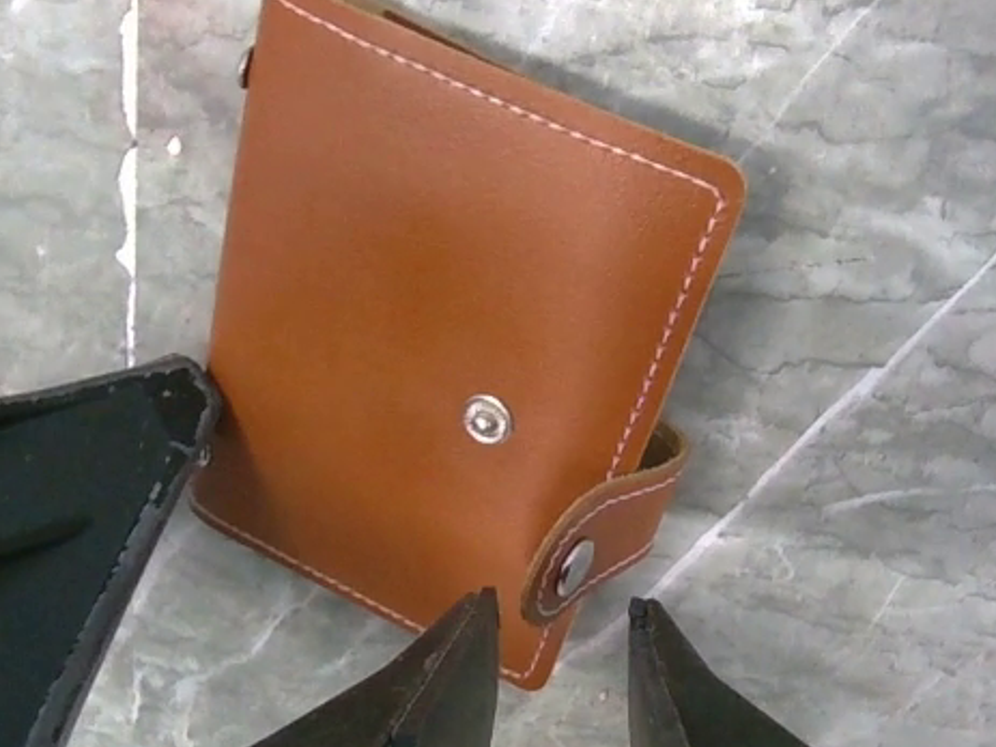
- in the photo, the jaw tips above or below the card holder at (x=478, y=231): below
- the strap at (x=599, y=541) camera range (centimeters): 15.7
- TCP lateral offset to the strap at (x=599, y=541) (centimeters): 0.7 to the right
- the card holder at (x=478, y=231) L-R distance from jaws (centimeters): 1.2 to the left
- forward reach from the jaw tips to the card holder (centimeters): 3.9
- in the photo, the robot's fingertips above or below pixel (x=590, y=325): below
